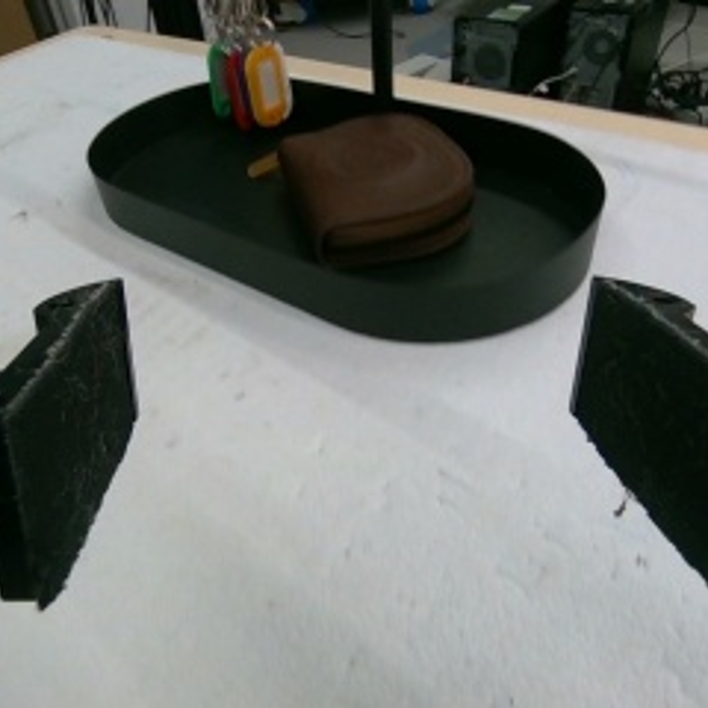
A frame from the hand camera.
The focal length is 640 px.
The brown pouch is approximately 3.3 in in width.
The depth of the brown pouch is 12.4 in.
